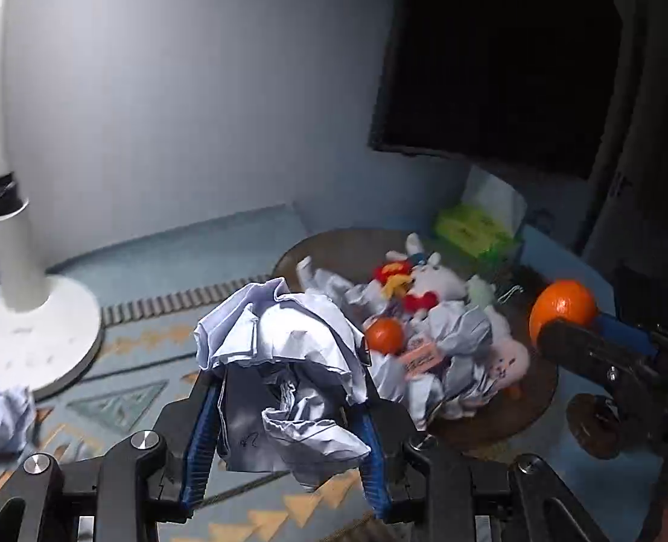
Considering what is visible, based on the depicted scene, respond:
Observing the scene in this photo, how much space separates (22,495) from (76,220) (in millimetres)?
362

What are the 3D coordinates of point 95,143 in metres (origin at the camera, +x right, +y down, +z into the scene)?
(-0.234, -0.131, 0.299)

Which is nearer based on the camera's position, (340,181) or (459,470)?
(459,470)

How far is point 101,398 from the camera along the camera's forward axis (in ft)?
0.773

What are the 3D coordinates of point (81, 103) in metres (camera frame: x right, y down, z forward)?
(-0.235, -0.164, 0.268)

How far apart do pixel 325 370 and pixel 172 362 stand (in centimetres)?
24.3

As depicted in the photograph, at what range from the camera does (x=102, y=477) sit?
5.9cm

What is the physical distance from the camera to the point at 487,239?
1.802ft

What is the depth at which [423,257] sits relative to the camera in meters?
0.380

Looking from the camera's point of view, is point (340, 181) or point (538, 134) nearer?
point (340, 181)

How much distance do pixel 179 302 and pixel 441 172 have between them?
517 mm

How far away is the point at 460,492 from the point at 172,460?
0.064 metres

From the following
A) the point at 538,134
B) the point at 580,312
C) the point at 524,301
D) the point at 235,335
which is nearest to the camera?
the point at 235,335

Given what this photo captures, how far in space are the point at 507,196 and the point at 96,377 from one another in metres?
0.603

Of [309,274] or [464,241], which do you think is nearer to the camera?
[309,274]

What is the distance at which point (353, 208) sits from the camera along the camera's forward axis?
57.1 cm

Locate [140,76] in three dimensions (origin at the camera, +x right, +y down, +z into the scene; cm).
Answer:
(-18.3, -19.4, 29.2)

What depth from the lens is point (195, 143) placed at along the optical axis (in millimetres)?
369

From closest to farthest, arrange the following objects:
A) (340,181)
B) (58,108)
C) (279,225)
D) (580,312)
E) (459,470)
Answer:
(459,470) → (580,312) → (58,108) → (279,225) → (340,181)

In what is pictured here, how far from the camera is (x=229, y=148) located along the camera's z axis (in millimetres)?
397

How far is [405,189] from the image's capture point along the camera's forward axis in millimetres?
618

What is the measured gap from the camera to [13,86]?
0.212 meters

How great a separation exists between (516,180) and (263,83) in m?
0.692
